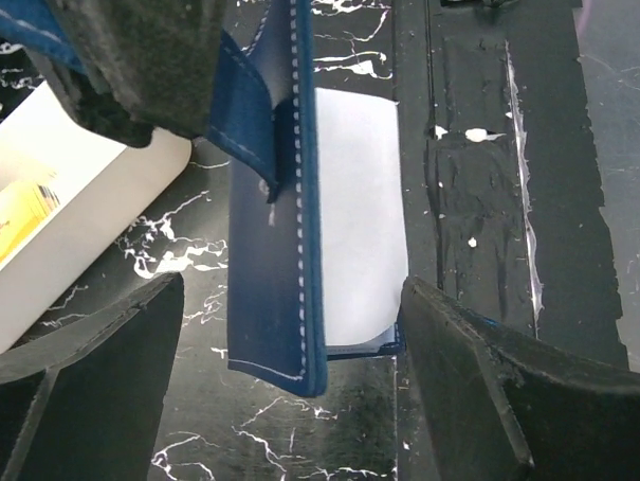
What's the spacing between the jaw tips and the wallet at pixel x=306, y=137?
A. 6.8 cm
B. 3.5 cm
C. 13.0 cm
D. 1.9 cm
A
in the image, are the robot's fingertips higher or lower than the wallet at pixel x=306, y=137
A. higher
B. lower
B
